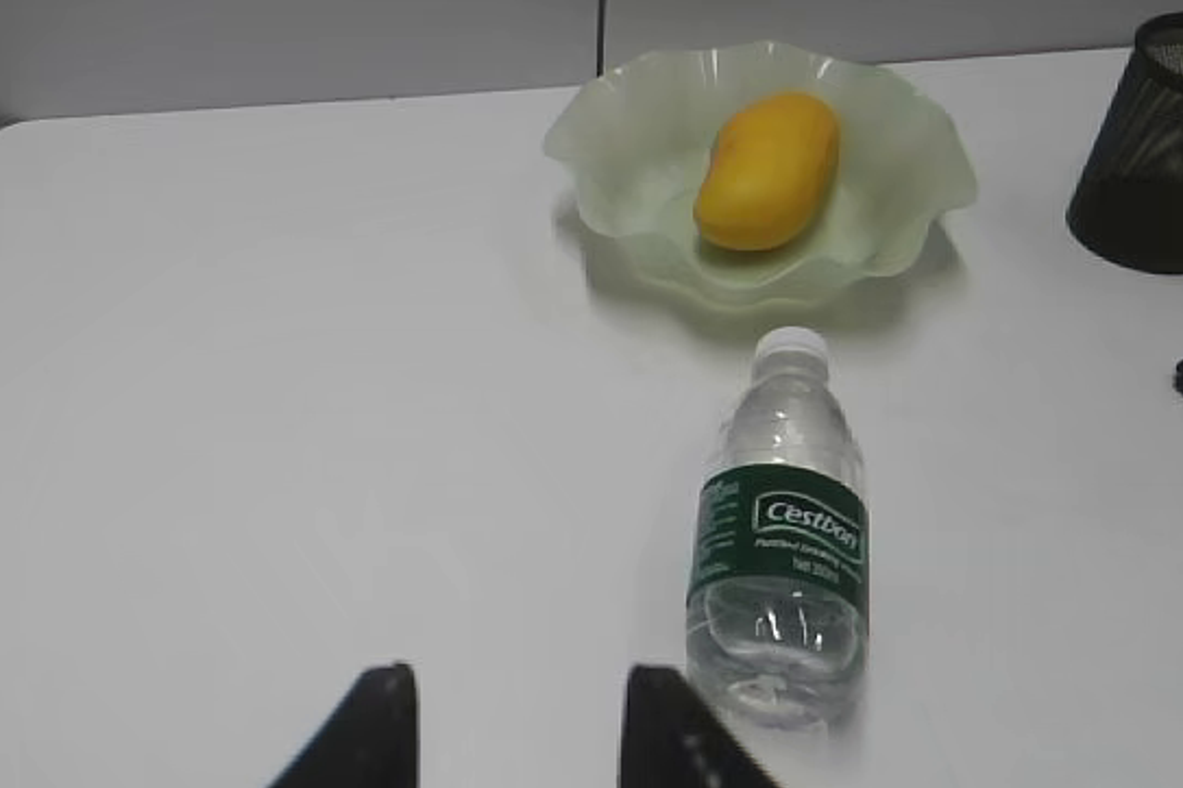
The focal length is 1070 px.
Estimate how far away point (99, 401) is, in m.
0.518
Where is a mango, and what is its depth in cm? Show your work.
Position in the image: (770, 175)
Edges: (714, 153), (827, 192)
Size in pixels = √((827 − 714)² + (192 − 153)²) = 120 px
Actual size ≈ 6.3 cm
Distance from the camera = focal length × actual size / size in pixels = 1070 × 6.3 / 120 = 56.2 cm
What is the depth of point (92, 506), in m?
0.472
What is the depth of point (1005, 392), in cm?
49.6
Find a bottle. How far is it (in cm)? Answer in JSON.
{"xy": [781, 573], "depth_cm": 34.8}
